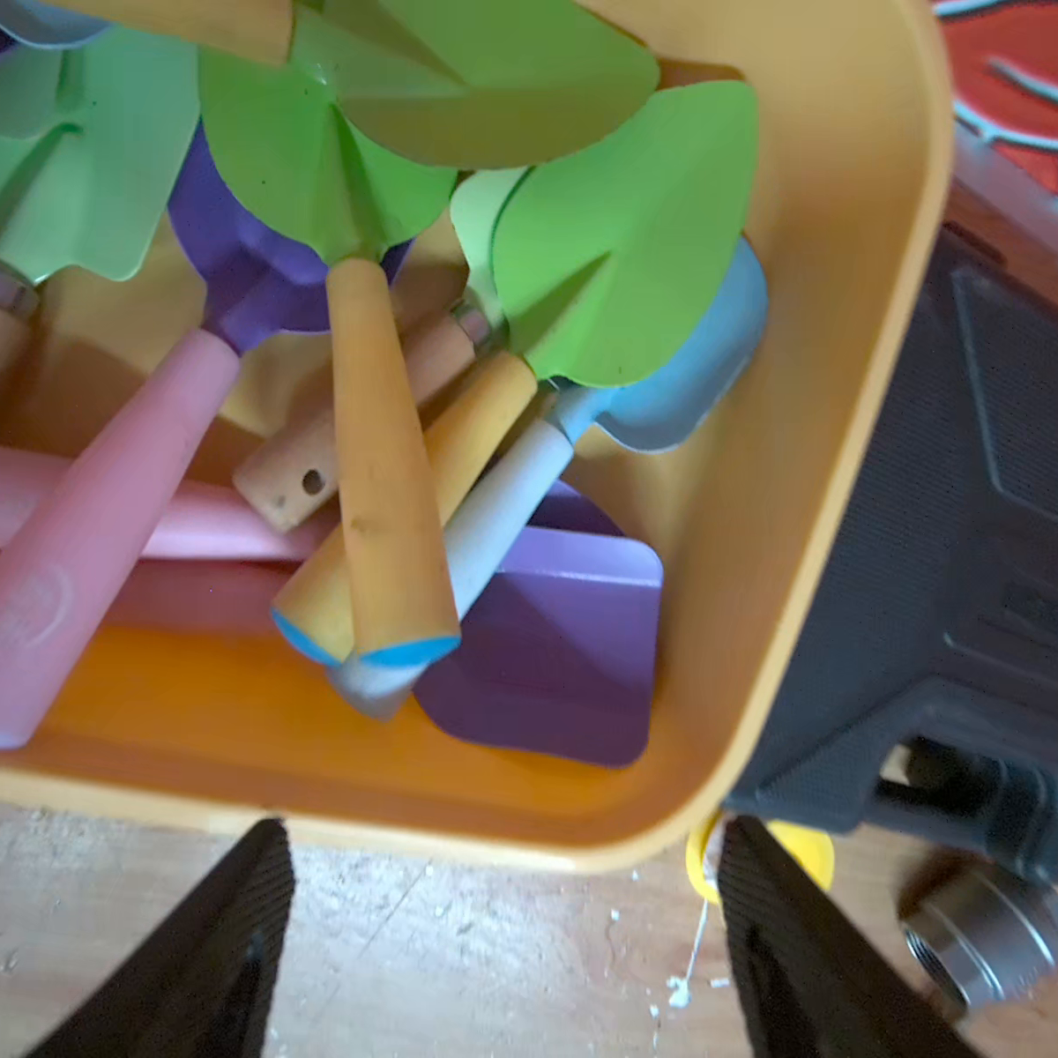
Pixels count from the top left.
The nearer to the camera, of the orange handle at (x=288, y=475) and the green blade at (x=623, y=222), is the orange handle.
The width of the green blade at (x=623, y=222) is 7.7 cm.
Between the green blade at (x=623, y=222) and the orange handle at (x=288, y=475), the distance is 13.4 cm.
